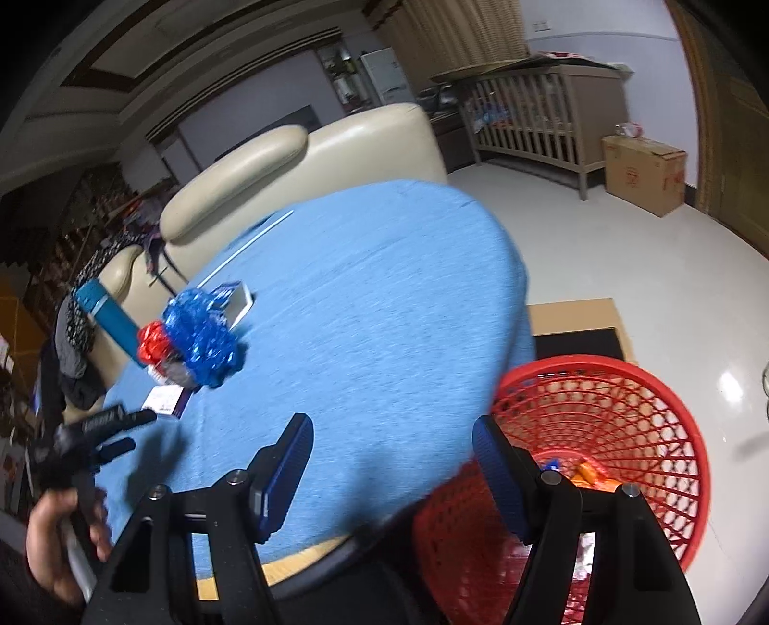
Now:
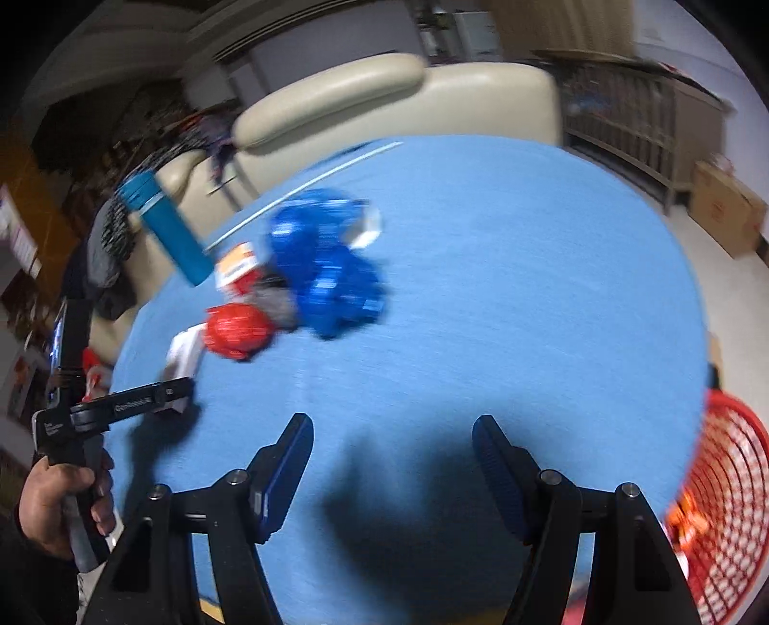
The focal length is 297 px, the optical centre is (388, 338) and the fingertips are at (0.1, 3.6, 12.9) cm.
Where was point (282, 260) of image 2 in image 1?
[175, 341]
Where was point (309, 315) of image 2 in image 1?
[198, 375]
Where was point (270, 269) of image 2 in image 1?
[172, 349]
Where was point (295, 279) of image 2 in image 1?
[185, 353]
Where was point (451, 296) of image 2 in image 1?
[282, 343]
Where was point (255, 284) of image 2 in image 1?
[167, 360]
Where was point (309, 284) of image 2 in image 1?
[189, 355]
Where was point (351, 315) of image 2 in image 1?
[219, 369]
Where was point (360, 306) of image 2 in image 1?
[223, 362]
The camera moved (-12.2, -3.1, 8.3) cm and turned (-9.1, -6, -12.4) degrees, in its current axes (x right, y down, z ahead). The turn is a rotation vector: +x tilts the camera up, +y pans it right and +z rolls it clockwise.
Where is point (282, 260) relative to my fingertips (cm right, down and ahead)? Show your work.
In image 1: (175, 341)
Lens distortion: too large to triangulate
Depth by eye ≈ 18.8 cm
Right of the camera ≈ -7.2 cm
Down from the camera ≈ -5.3 cm
From the fingertips = (right, down, depth) - fingertips = (-7.2, -5.3, 18.8) - (0.1, 3.6, 12.9) = (-7.3, -8.9, 5.9) cm
Between the fingers? no
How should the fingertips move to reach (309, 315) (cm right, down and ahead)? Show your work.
In image 1: (198, 375)
Lens distortion: too large to triangulate
Depth by eye ≈ 21.0 cm
Right of the camera ≈ -5.8 cm
Down from the camera ≈ -1.7 cm
From the fingertips = (right, down, depth) - fingertips = (-5.8, -1.7, 21.0) - (0.1, 3.6, 12.9) = (-5.9, -5.3, 8.1) cm
Between the fingers? no
